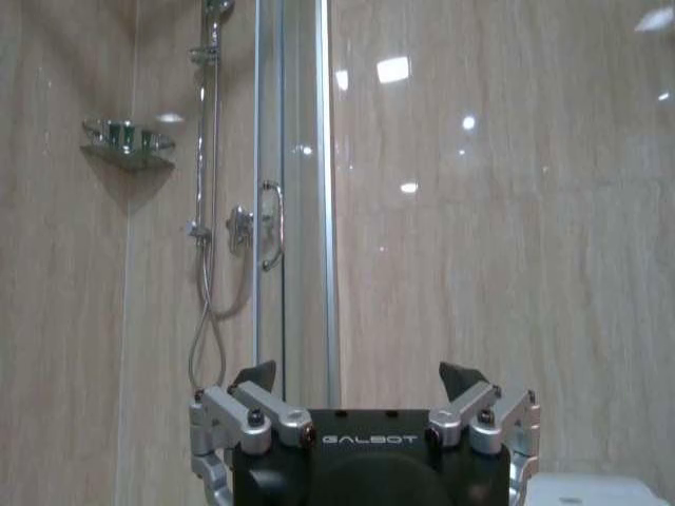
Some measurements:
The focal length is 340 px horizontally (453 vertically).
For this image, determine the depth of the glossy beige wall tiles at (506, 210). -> 102.5 centimeters
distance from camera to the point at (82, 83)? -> 113.6 centimeters
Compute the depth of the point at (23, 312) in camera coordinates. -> 96.8 centimeters
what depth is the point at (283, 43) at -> 81.7 centimeters
